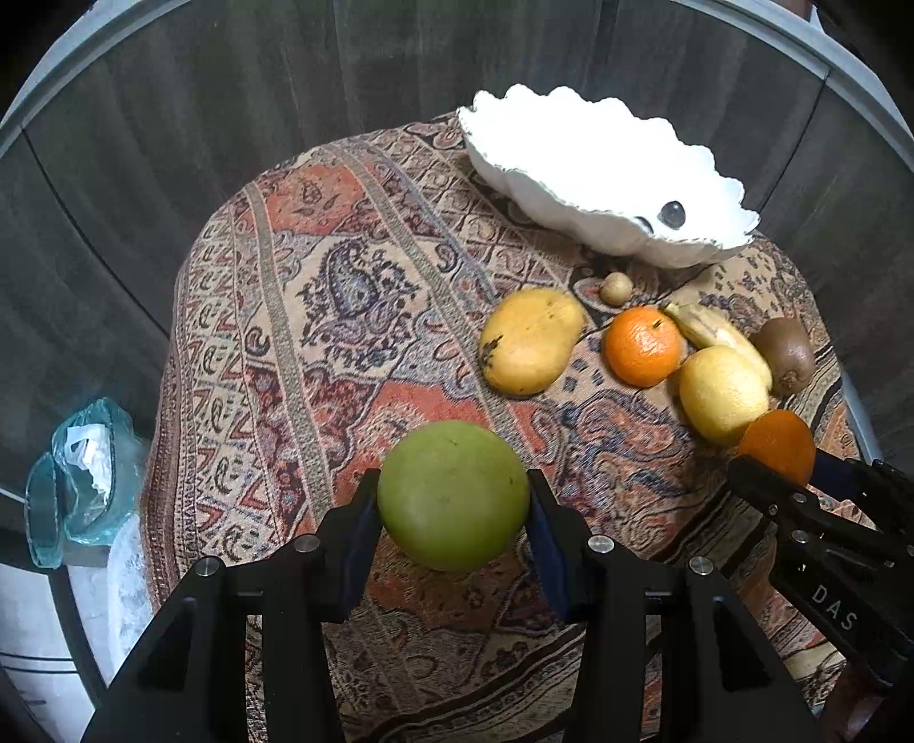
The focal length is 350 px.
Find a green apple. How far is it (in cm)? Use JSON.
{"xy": [452, 486], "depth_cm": 8.9}
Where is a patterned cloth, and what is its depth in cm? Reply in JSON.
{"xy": [335, 298], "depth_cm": 21.5}
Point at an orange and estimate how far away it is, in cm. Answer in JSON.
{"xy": [642, 344], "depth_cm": 17.2}
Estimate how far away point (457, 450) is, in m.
0.10
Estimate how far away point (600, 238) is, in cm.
19.7
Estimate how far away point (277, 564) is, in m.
0.07
